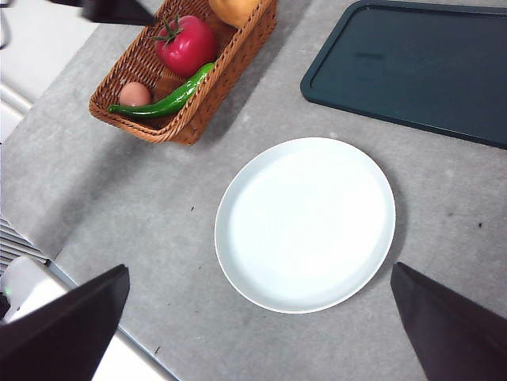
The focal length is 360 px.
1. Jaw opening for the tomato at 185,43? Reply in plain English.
Maybe 0.081 m.
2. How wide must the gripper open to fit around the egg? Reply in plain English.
The egg: about 0.044 m.
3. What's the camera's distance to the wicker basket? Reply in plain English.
Approximately 0.567 m.
